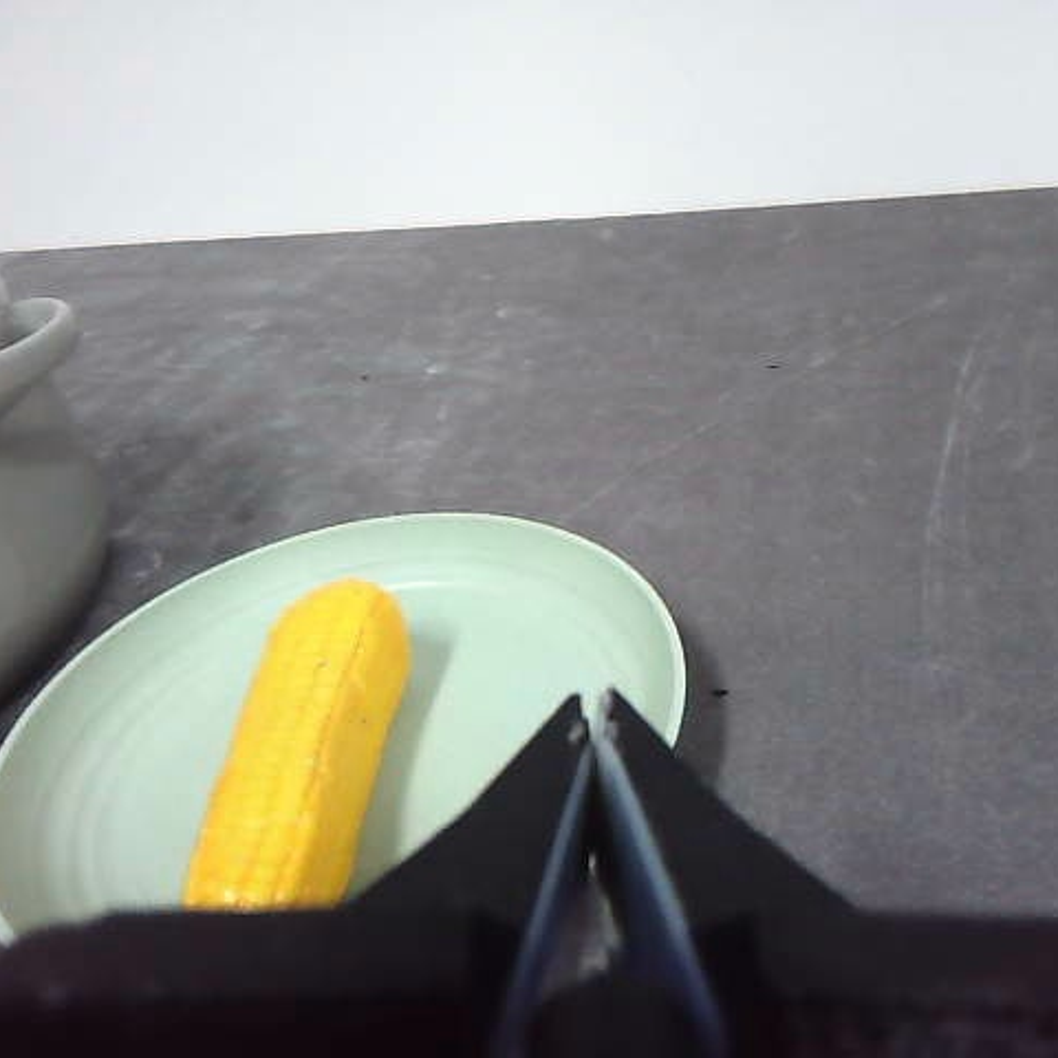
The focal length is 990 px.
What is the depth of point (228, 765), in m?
0.258
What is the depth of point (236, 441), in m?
0.507
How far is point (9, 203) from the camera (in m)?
0.878
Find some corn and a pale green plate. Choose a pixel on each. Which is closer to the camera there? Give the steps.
Corn: pixel (276, 847), depth ≈ 23.4 cm
Pale green plate: pixel (525, 616), depth ≈ 34.4 cm
Depths: 23.4 < 34.4
Answer: corn
